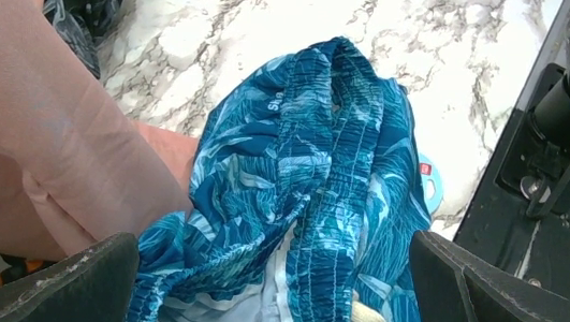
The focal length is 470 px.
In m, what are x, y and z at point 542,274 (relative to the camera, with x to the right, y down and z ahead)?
(0.225, 0.099, 0.391)

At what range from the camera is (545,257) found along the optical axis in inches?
15.76

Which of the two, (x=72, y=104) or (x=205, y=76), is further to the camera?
(x=205, y=76)

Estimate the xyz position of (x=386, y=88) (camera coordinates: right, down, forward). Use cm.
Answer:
(8.4, -5.9, 38.0)

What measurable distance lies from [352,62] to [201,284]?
0.218m

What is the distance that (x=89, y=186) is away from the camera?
0.182m

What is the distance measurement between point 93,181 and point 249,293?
13.3 cm

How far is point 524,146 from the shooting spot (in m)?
0.459

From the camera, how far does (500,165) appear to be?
1.466ft

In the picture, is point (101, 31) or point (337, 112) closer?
point (337, 112)

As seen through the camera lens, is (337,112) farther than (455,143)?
No

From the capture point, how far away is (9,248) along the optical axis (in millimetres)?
243

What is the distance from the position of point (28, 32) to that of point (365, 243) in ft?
0.799

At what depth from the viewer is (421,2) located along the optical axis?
578mm

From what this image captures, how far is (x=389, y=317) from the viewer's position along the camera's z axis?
33.0cm

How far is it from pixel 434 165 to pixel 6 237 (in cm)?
35.3

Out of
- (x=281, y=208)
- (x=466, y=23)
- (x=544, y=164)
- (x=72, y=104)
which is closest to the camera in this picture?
(x=72, y=104)

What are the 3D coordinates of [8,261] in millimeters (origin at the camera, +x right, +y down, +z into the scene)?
(-195, 71, 328)

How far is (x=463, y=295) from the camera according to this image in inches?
4.03

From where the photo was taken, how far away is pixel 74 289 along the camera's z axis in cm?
10.5

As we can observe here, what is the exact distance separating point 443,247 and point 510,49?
51.1 cm

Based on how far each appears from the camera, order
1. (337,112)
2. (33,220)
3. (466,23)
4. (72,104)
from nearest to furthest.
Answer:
(72,104)
(33,220)
(337,112)
(466,23)

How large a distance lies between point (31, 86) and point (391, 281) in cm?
26.4
